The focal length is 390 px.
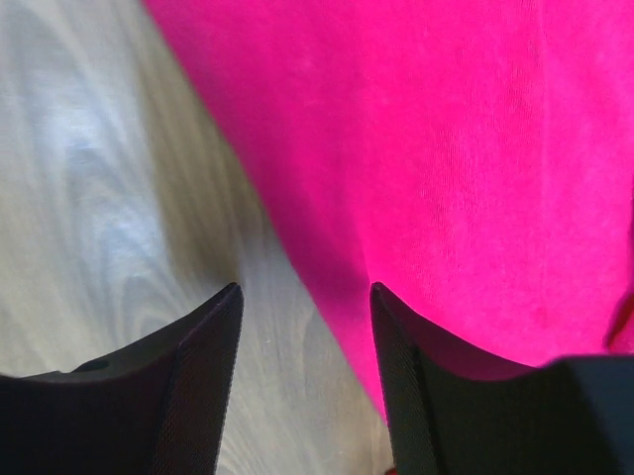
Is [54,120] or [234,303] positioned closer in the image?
[54,120]

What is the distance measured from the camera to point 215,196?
0.13m

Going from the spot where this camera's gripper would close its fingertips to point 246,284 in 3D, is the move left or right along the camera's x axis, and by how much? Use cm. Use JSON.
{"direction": "left", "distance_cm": 2.3}

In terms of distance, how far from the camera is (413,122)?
133 millimetres

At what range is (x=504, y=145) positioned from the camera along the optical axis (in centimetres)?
14.7

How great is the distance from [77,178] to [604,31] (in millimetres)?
184

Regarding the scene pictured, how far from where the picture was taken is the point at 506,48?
129 mm

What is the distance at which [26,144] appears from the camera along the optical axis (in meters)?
0.11

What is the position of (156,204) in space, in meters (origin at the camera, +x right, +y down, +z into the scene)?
(-0.054, -0.012, 0.129)

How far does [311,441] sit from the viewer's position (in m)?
0.22

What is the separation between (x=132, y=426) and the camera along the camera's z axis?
0.211 ft

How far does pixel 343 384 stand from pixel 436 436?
13.9 centimetres

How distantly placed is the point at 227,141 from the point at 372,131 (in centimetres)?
4.8

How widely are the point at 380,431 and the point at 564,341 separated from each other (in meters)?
0.12

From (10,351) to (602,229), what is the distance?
261 mm

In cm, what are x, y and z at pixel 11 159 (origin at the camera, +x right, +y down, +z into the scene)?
(-8.9, -2.3, 11.1)

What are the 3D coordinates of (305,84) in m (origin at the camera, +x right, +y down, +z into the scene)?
(-0.004, -0.047, 0.118)

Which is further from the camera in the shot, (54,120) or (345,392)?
(345,392)

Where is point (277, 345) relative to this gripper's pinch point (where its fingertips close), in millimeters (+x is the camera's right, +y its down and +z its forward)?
(-13, 28, 26)

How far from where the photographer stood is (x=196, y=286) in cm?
14.8

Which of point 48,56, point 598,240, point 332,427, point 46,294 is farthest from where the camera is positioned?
point 332,427

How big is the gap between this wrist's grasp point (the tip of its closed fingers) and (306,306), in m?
0.02

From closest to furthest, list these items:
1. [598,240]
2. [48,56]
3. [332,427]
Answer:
[48,56], [598,240], [332,427]

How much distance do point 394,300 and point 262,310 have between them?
63 mm

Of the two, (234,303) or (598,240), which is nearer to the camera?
(234,303)

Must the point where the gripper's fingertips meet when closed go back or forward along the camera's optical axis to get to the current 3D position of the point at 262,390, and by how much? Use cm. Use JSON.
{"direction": "forward", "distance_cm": 3.8}

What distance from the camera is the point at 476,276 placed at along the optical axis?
181 millimetres
